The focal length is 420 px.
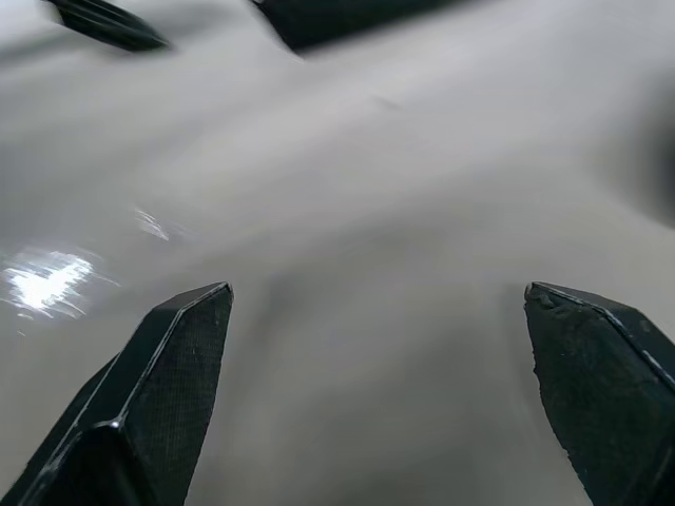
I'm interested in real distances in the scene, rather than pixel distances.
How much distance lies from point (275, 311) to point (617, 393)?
0.079 m

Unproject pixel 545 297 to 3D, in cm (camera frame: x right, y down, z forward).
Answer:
(4.6, 0.9, 8.8)

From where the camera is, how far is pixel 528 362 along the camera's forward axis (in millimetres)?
88

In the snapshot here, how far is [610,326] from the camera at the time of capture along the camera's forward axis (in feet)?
0.227

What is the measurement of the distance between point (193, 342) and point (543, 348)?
0.071m

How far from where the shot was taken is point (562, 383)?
0.261ft

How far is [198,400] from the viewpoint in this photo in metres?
0.078

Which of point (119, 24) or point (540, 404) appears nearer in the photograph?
point (540, 404)

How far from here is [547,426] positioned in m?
0.082

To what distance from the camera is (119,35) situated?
0.914 ft

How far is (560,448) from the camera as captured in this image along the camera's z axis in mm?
82

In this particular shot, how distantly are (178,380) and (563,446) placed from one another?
7.1 centimetres

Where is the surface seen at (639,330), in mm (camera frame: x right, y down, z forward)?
(51, 12, 67)

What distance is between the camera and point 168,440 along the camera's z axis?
0.216 feet

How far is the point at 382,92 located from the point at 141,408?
182 millimetres

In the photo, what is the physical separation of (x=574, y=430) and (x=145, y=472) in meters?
0.073

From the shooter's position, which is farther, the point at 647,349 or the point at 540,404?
the point at 540,404

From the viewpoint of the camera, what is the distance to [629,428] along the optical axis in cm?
6.3

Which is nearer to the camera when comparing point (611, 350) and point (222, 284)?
point (611, 350)

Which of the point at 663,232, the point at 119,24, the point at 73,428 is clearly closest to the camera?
the point at 73,428

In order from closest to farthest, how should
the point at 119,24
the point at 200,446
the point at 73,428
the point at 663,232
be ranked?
the point at 73,428 < the point at 200,446 < the point at 663,232 < the point at 119,24

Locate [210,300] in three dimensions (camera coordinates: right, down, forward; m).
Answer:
(-0.025, 0.010, 0.088)
